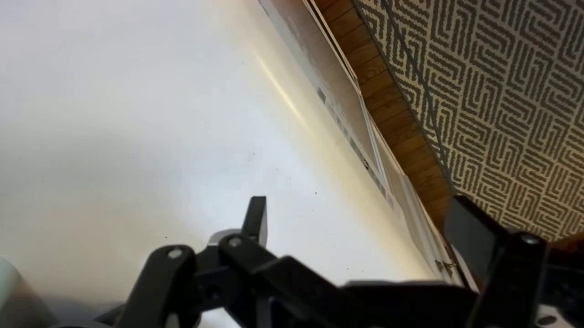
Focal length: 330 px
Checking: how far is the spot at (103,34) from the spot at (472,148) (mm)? roughly 1290 mm
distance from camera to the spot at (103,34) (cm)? roughly 20.2 cm
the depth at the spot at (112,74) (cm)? roughly 21.6 cm
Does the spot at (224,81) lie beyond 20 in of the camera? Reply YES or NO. NO
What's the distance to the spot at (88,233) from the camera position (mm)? roughly 302 mm
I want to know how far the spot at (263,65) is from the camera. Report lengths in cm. roughly 21.9 cm
